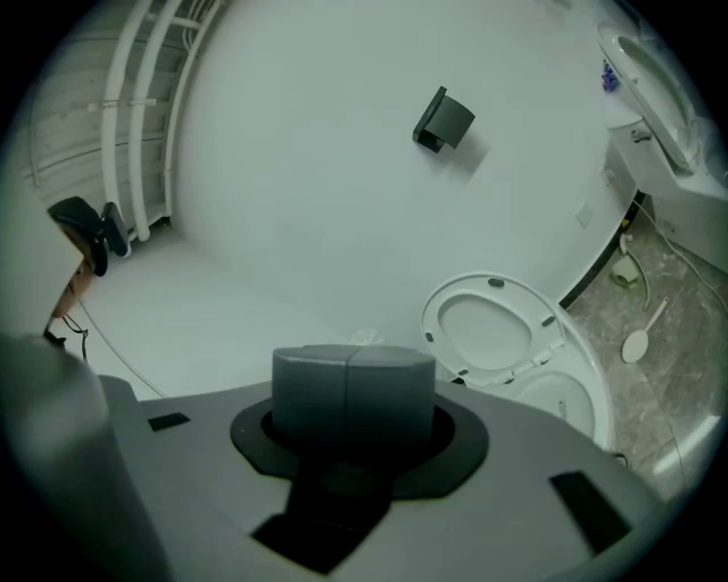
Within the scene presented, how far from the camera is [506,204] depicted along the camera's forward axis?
1.635ft

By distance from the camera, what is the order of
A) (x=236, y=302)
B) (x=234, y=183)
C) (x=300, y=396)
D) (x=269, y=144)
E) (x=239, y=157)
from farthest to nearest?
(x=236, y=302) → (x=234, y=183) → (x=239, y=157) → (x=269, y=144) → (x=300, y=396)

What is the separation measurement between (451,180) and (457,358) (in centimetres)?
62.7

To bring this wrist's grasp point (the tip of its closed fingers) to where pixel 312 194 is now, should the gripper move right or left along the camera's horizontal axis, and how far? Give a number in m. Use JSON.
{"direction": "left", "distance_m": 0.222}

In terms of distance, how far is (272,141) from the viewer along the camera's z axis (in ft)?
1.939

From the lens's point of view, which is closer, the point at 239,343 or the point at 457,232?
the point at 457,232

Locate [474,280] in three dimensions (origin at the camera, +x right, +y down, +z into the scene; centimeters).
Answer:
(27.7, -1.7, 38.7)

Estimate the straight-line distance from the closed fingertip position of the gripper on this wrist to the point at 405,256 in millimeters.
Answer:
667

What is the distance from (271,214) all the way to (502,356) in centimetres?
115.7

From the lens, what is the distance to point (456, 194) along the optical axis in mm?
543

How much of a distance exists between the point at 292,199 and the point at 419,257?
2.082 ft

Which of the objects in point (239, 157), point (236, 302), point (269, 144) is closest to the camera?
point (269, 144)

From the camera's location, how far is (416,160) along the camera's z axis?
522mm

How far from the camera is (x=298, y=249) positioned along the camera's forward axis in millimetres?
855

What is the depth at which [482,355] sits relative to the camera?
0.475m

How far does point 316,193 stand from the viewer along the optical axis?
0.680 meters

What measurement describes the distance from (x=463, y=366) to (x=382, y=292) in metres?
0.485

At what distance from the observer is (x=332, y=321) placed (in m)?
1.064

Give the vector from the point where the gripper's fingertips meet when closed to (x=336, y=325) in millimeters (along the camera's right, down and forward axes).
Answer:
(-173, 195, 972)

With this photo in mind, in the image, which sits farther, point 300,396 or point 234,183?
point 234,183

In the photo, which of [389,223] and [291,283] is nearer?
[389,223]

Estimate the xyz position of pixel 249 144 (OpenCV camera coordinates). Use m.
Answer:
(-0.572, -0.713, 0.614)

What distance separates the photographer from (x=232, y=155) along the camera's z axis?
2.156 ft

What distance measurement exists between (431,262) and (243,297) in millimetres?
1114

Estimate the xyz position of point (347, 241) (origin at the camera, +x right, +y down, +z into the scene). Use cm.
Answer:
(-7.5, -20.7, 76.0)

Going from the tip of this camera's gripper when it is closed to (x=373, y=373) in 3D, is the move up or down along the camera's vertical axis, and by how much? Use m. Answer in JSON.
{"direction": "up", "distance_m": 0.021}

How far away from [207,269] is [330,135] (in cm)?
116.3
